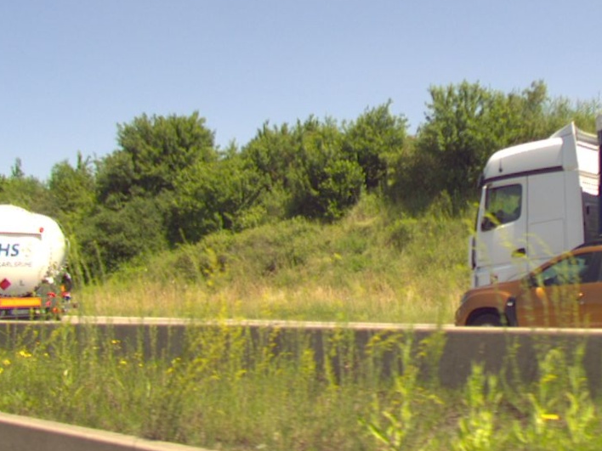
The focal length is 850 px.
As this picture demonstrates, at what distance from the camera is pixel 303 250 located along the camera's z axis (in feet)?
123

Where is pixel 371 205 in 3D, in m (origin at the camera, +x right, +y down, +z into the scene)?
(3.32, -0.92, 39.54)

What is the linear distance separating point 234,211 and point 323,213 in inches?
231

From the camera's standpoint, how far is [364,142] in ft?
139

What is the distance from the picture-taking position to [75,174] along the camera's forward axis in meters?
62.6

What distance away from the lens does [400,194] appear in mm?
38696

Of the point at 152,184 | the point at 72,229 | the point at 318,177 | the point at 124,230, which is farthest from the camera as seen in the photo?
the point at 152,184

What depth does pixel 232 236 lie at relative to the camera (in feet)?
145

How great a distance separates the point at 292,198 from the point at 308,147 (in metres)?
2.75

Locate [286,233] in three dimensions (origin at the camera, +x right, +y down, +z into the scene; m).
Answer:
(-0.64, 0.38, 39.78)

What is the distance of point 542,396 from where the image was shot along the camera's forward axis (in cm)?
400

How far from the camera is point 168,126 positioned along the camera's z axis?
5206 centimetres

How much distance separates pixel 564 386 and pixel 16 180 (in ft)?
233

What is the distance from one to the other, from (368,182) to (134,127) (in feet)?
64.9

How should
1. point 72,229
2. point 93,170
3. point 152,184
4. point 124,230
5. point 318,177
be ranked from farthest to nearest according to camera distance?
1. point 93,170
2. point 152,184
3. point 124,230
4. point 318,177
5. point 72,229

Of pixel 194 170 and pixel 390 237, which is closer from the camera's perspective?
pixel 390 237

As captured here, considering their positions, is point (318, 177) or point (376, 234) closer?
point (376, 234)

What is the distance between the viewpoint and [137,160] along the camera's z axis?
52107 mm

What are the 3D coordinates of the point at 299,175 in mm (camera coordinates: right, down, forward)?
(-19, -2360, 42063)

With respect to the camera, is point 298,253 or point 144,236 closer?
point 298,253

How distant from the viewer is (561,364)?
404cm

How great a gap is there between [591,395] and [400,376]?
1157 millimetres

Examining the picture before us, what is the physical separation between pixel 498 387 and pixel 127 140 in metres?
51.5
